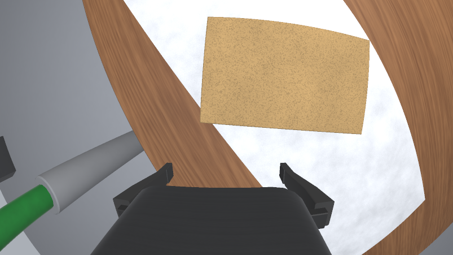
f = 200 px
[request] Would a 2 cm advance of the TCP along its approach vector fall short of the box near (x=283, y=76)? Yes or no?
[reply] Yes
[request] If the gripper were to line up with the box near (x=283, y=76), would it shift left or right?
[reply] right
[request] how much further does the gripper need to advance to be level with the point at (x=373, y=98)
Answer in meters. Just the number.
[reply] 0.071
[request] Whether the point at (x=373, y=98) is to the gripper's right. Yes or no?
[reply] Yes
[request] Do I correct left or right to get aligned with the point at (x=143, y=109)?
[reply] left
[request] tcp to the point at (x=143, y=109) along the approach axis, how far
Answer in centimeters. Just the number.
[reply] 8.0
